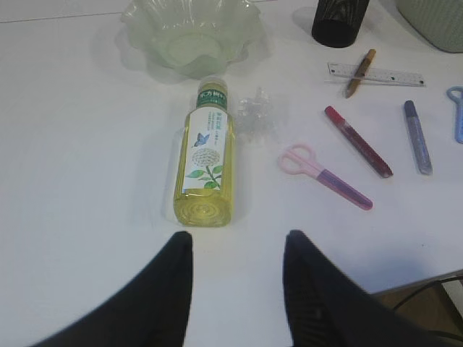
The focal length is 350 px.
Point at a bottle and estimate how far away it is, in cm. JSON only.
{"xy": [203, 195], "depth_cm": 34.6}
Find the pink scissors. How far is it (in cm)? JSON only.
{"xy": [304, 163], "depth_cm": 45.3}
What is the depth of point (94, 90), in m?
0.522
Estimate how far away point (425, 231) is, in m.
0.401
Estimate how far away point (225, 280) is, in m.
0.355
